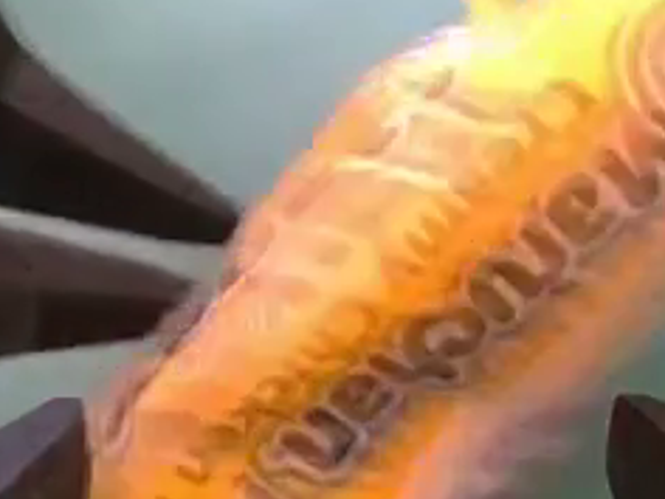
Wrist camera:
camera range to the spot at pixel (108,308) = 0.18 m
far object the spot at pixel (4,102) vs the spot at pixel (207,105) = the spot at pixel (207,105)
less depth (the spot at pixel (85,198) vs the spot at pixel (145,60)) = the spot at pixel (85,198)
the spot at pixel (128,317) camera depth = 0.19 m
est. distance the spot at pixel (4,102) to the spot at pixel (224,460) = 0.11 m
